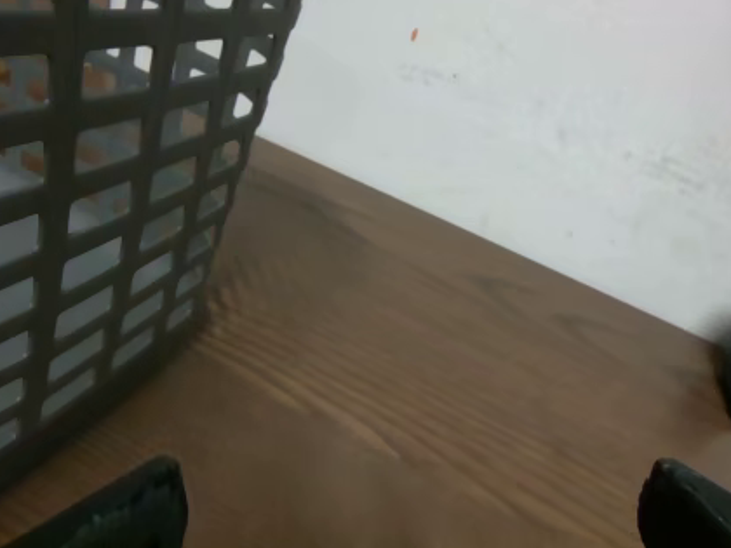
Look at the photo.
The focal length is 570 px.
Operator: Check whether the grey basket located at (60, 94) sits less than 2.2 inches away from the jaw tips. Answer yes or no.
Robot: No.
